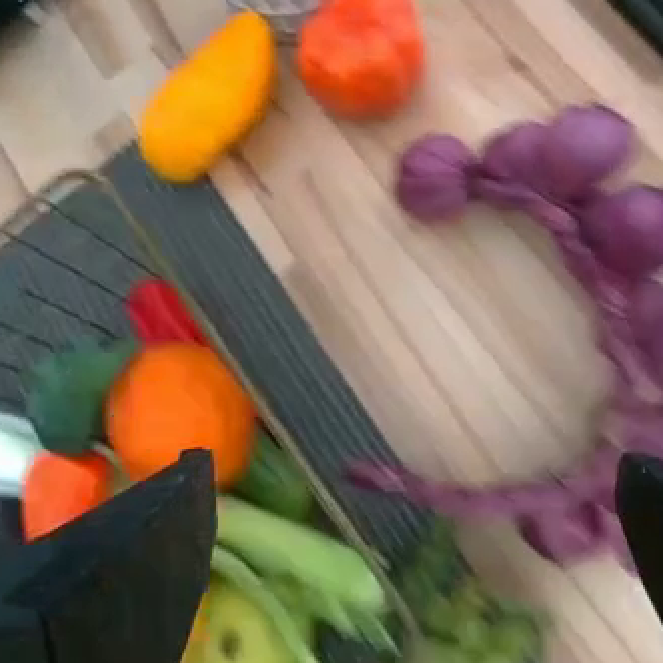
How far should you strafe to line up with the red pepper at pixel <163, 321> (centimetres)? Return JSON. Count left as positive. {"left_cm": 12.9}
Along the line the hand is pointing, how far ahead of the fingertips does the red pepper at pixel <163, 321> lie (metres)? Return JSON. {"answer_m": 0.277}
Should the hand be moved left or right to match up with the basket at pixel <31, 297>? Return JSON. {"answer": "left"}
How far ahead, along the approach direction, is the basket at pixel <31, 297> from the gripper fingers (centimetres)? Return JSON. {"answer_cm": 35.0}
